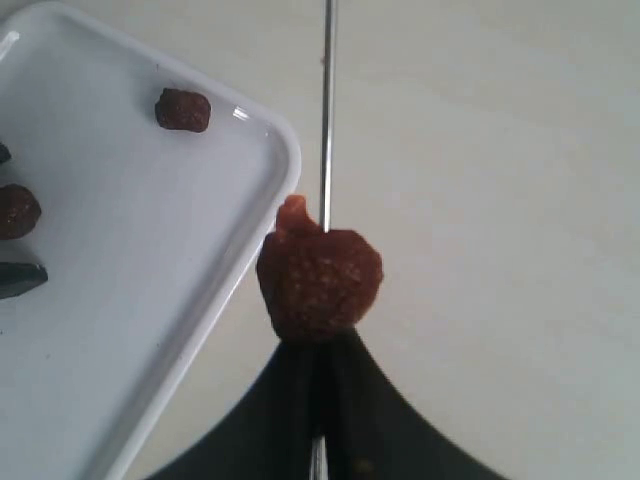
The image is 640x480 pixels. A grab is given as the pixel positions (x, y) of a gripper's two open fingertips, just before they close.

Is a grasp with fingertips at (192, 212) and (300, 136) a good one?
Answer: No

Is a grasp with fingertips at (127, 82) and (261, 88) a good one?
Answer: No

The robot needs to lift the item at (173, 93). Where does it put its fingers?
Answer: [[174, 154], [200, 81]]

